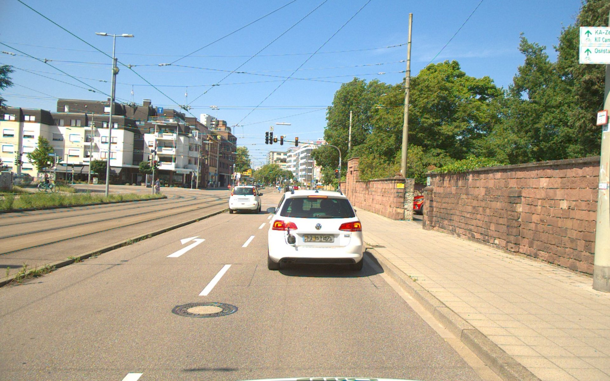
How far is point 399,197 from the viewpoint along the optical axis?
24275 mm

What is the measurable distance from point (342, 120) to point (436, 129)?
18.2m

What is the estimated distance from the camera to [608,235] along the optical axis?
8.28 m

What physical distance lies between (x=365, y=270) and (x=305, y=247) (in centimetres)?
141

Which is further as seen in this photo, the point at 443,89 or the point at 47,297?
the point at 443,89

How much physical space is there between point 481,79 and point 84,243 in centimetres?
4956

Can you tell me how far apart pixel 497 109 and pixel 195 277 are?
43.6 meters

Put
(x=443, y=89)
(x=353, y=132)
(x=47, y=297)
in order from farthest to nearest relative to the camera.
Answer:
1. (x=353, y=132)
2. (x=443, y=89)
3. (x=47, y=297)

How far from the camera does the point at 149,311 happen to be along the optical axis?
6.31m

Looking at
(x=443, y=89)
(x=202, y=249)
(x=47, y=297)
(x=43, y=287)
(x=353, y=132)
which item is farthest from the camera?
(x=353, y=132)

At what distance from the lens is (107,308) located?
6.42 m

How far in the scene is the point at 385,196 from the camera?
2712 cm

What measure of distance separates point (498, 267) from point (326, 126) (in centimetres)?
5602

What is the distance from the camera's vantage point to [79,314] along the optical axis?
6056mm

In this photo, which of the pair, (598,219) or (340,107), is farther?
(340,107)

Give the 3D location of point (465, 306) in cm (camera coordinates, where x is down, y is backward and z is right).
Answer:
(138, -624, 189)

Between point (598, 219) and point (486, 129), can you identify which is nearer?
point (598, 219)

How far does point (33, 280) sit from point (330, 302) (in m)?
4.83

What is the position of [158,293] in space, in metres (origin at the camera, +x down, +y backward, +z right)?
(1.44, -7.29, -2.15)

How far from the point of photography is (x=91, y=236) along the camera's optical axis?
1434 cm

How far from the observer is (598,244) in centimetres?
797

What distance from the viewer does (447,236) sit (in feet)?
51.6

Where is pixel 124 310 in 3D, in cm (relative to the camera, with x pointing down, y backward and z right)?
(144, -632, -229)
